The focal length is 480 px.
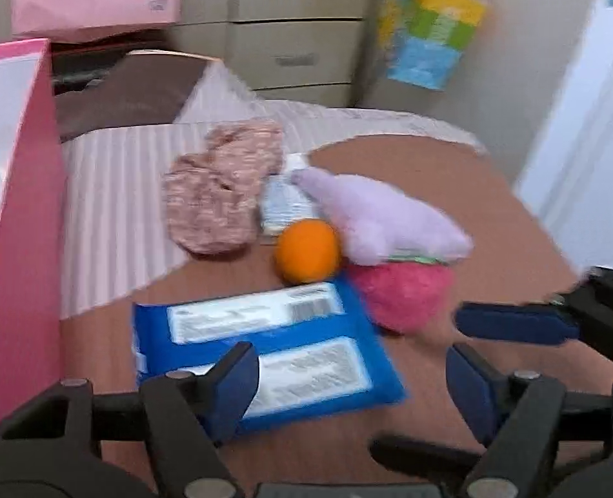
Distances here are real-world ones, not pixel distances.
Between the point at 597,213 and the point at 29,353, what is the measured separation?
95.8cm

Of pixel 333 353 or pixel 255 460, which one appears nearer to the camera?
pixel 255 460

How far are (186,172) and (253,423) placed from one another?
0.17 m

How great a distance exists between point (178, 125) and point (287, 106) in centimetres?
16.9

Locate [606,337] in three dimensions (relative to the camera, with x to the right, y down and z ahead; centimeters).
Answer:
(12.0, 3.6, 16.5)

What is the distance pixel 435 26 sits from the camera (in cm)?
71.5

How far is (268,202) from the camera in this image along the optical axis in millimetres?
316

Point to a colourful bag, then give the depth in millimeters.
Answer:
[433,29], 718 millimeters

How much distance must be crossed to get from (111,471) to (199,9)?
3.504 feet

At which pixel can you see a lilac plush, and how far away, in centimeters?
[382,222], 26.7 centimeters

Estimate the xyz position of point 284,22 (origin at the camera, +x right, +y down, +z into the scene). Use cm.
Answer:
(-5.9, -53.5, 105.7)

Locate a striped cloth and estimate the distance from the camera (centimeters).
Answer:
(124, 177), 34.7 centimeters

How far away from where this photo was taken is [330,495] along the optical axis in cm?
6.0

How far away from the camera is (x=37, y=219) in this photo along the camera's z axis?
0.23 m

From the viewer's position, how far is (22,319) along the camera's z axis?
0.17 meters

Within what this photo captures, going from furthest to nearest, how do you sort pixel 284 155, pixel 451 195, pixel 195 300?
pixel 451 195 > pixel 284 155 > pixel 195 300

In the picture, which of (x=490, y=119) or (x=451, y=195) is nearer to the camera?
(x=451, y=195)

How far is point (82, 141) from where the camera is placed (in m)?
0.37

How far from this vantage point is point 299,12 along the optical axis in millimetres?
1050

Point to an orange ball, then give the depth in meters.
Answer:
(308, 251), 0.271 meters

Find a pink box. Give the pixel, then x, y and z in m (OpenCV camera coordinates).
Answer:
(27,229), at (-0.134, -0.009, 0.203)

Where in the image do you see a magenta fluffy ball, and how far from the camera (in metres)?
(404, 293), 0.258 metres

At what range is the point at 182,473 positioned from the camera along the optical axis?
0.211 feet
